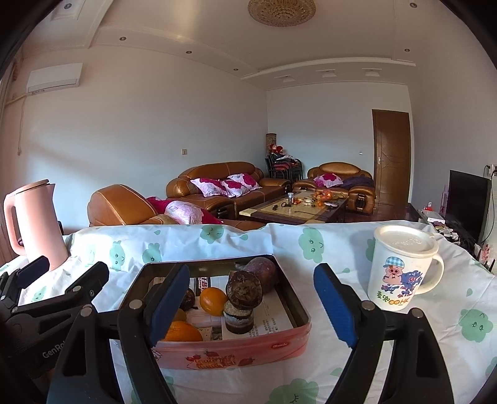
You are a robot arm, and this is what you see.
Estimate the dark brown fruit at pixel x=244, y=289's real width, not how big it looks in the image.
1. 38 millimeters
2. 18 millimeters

1

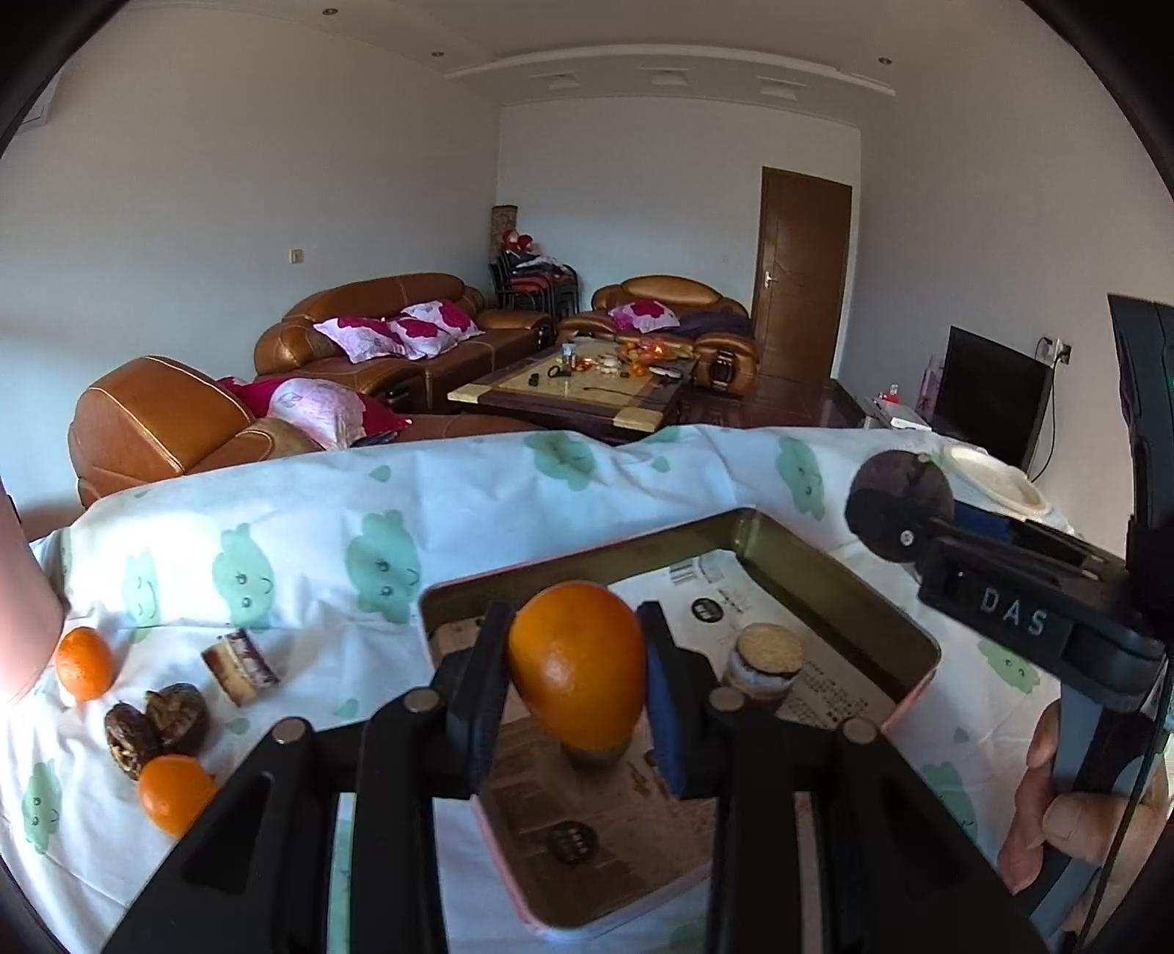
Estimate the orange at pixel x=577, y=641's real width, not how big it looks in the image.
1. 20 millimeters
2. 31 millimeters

2

